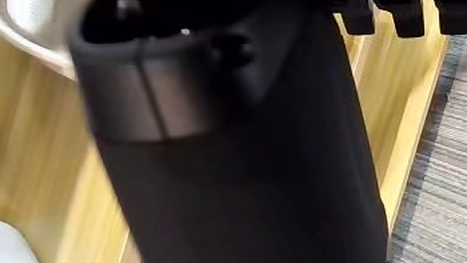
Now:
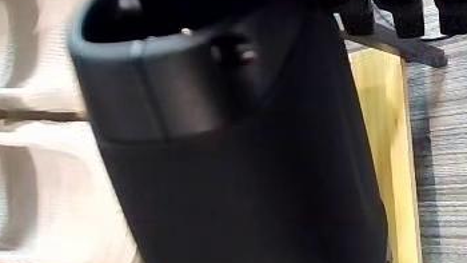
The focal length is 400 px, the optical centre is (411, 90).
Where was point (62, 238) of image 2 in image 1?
hidden
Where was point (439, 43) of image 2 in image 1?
out of view
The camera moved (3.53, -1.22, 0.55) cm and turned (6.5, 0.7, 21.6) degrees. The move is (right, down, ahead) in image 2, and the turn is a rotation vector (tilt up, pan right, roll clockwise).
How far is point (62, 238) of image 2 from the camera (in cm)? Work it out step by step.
Same point in image 1: hidden, so can't triangulate
Depth ≈ 22.6 cm
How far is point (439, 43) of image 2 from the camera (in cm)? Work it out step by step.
Same point in image 1: out of view, so can't triangulate
Depth ≈ 65.3 cm
